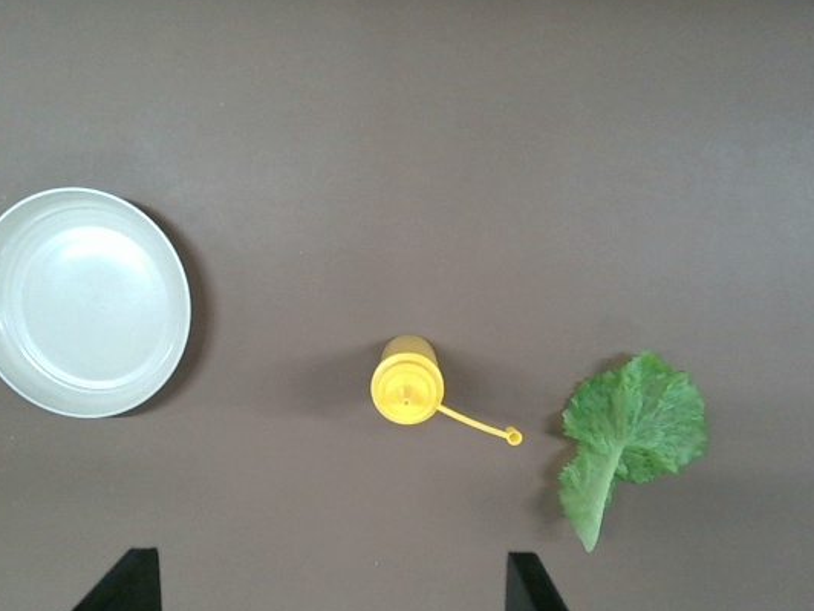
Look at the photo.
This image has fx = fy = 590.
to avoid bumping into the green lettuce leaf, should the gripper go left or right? left
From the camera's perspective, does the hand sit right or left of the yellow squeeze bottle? left
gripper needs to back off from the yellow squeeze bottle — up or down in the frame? down
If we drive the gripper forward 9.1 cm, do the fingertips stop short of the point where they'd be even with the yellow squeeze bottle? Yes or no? yes
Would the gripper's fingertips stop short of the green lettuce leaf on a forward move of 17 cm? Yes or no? yes
